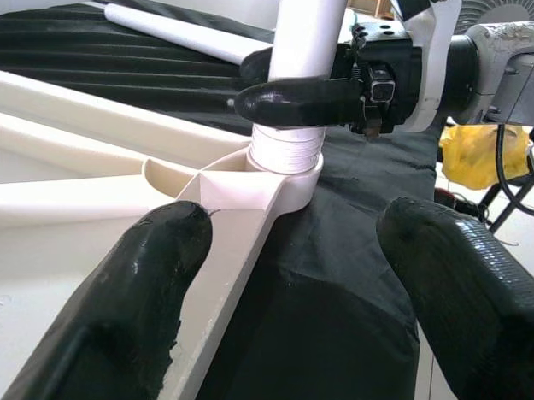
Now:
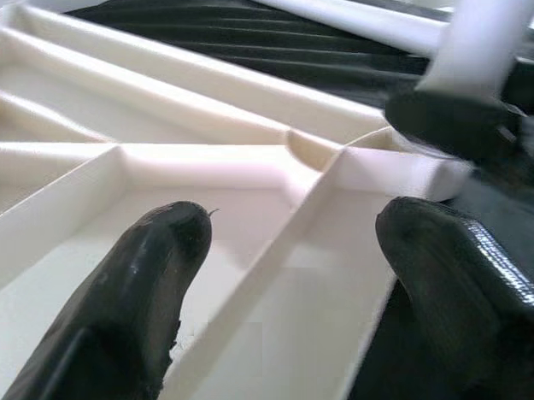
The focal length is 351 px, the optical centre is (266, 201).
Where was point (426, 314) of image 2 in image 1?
on the gripper
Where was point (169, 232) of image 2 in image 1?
on the gripper
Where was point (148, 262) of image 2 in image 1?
on the gripper
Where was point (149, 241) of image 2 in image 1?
on the gripper
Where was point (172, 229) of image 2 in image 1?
on the gripper
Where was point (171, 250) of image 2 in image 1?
on the gripper
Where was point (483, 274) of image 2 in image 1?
on the gripper
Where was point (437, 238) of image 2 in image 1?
on the gripper
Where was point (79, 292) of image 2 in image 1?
on the gripper
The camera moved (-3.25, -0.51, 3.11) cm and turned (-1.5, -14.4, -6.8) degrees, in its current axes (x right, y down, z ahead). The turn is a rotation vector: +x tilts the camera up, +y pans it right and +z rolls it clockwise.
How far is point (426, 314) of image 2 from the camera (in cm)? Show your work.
Same point in image 1: it moves with the camera, so can't triangulate
Depth: about 7.5 cm
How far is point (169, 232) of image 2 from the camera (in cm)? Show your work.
Same point in image 1: it moves with the camera, so can't triangulate
Depth: about 7.7 cm
